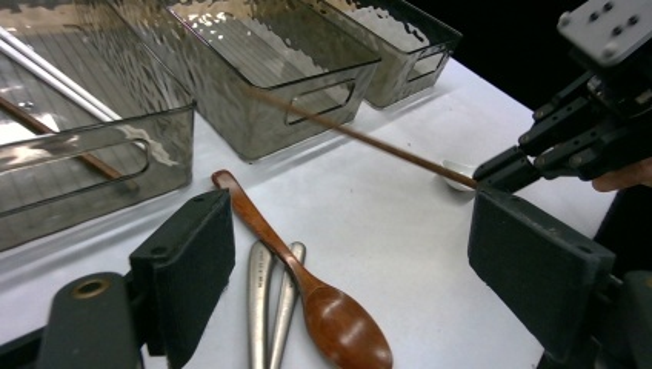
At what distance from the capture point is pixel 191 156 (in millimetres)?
240

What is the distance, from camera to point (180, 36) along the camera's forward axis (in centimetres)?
28.2

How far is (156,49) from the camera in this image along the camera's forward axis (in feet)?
1.072

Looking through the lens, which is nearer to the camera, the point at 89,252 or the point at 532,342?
the point at 89,252

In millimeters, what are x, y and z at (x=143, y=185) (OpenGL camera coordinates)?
(-123, 0, -225)

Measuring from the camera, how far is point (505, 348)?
24.2cm

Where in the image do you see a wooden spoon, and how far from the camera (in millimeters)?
(306, 285), 219 millimeters

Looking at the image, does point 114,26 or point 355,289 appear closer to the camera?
point 355,289

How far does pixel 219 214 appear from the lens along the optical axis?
0.283 ft

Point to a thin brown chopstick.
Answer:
(362,139)

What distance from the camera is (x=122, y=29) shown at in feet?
0.858

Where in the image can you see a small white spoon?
(460, 168)

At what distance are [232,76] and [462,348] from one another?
10.09 inches

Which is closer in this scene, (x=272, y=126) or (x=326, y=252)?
(x=326, y=252)

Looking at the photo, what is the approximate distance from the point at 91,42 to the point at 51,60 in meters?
0.048

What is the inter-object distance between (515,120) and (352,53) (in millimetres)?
297

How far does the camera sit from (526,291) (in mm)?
77

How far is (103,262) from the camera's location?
204mm

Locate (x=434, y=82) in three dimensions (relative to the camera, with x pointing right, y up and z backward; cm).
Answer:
(15.8, 15.0, -48.4)

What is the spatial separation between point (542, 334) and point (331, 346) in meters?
0.143
